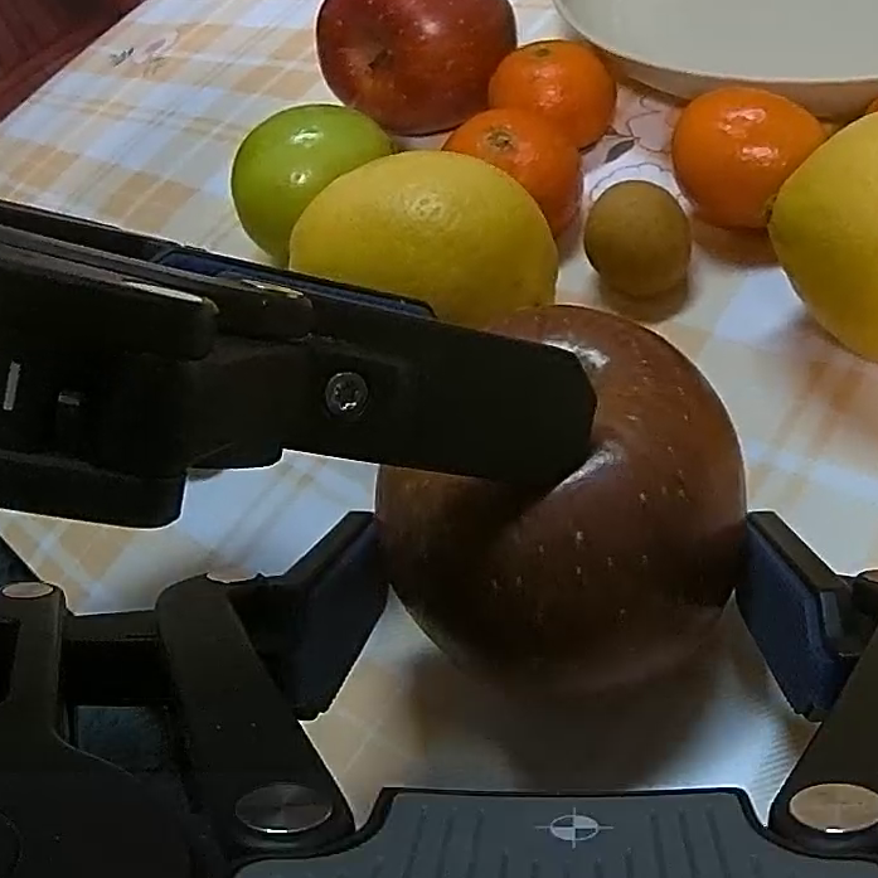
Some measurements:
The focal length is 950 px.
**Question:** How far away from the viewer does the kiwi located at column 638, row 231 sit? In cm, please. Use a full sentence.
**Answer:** The kiwi located at column 638, row 231 appears at a camera distance of 22.1 centimetres.

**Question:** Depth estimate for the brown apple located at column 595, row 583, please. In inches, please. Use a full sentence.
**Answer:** The brown apple located at column 595, row 583 is at a depth of 4.7 inches.

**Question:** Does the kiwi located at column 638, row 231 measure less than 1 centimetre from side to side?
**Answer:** No

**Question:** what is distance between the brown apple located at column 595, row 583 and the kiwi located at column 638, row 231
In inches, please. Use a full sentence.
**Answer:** A string stretched from the brown apple located at column 595, row 583 to the kiwi located at column 638, row 231 would measure 4.6 inches.

